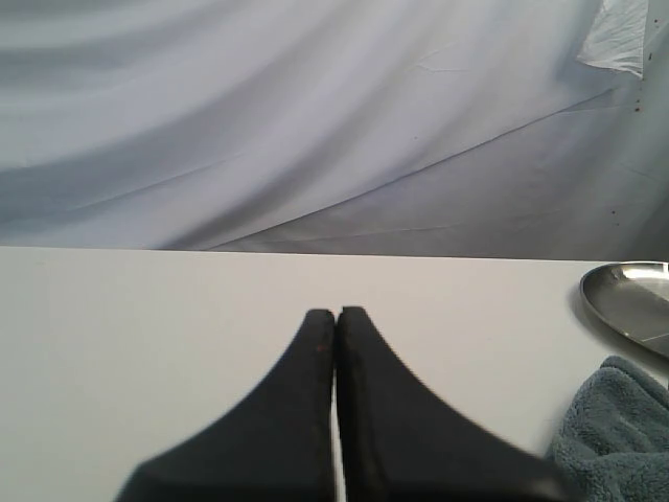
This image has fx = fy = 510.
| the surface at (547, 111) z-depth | 721 millimetres |
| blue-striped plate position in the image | not found |
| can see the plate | yes |
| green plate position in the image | can't see any green plate |
